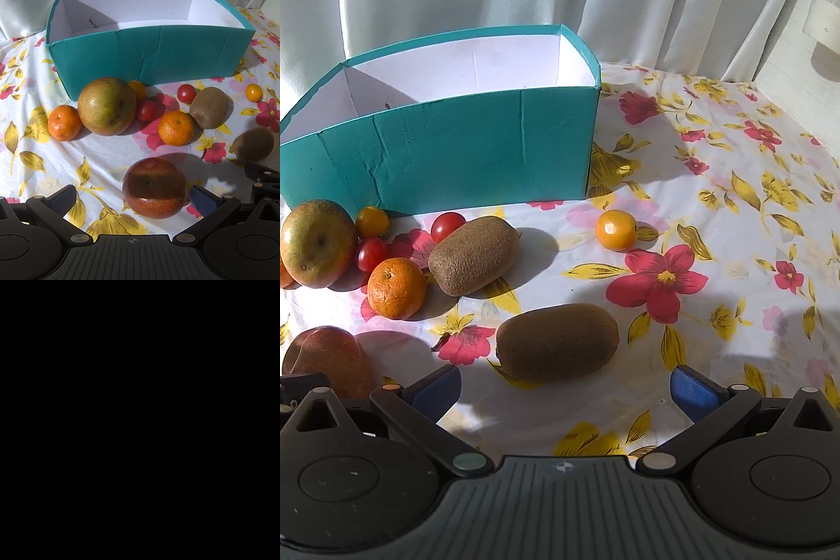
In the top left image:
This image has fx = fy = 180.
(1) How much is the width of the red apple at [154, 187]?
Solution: 6.4 cm
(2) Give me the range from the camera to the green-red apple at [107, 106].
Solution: 18.3 cm
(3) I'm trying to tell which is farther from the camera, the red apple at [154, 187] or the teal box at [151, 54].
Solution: the teal box
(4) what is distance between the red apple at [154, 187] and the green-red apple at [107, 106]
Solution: 9.5 cm
